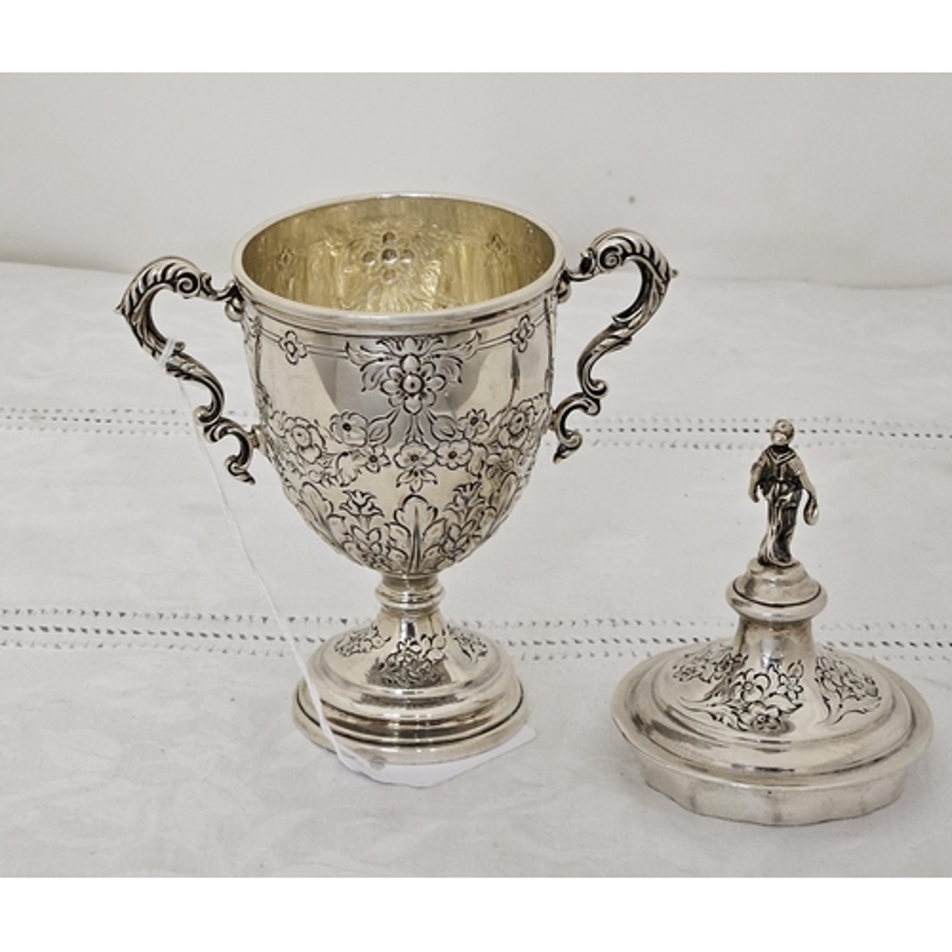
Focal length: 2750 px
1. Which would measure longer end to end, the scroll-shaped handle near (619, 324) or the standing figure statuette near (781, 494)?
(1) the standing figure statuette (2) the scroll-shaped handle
2
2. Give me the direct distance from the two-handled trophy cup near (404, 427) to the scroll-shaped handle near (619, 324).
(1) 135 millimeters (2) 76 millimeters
2
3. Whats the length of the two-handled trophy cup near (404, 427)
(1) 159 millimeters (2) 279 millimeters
1
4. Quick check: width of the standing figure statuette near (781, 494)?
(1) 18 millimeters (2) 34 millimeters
1
